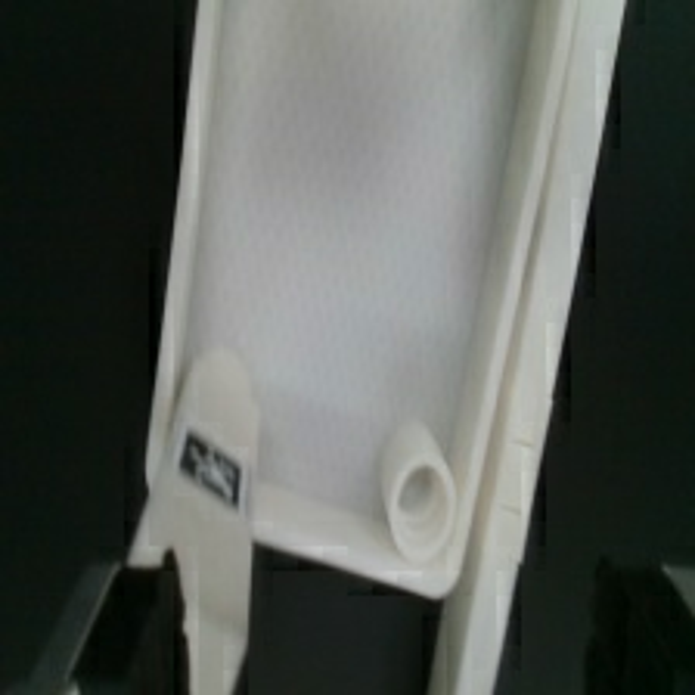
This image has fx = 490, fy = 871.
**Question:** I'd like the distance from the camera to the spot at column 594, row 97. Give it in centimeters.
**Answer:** 21.8 cm

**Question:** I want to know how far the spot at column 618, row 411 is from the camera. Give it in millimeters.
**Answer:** 278 mm

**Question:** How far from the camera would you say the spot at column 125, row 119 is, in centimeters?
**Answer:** 21.7 cm

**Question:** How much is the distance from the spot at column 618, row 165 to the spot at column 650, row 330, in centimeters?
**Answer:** 5.8 cm

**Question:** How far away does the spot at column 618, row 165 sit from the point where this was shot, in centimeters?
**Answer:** 25.6 cm

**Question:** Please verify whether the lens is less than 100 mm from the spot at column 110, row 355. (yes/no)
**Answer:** no

